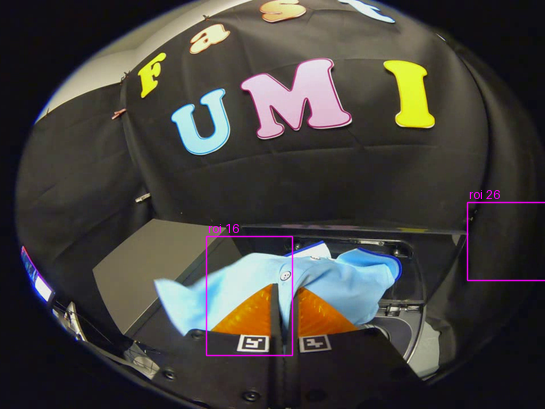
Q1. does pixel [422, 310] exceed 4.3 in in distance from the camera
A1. Yes

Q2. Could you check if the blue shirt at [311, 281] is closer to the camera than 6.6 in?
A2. Yes

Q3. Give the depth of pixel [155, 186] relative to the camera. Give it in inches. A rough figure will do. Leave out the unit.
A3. 42

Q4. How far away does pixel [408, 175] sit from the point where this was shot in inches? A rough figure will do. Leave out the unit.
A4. 23

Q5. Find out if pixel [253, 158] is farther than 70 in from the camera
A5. No

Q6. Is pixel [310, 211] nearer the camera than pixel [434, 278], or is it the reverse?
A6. pixel [434, 278]

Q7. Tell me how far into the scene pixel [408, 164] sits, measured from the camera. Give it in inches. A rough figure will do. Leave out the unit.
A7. 22

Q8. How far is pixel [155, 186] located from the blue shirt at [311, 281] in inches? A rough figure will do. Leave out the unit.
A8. 49

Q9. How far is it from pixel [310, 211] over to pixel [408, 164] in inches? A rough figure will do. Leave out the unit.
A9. 19

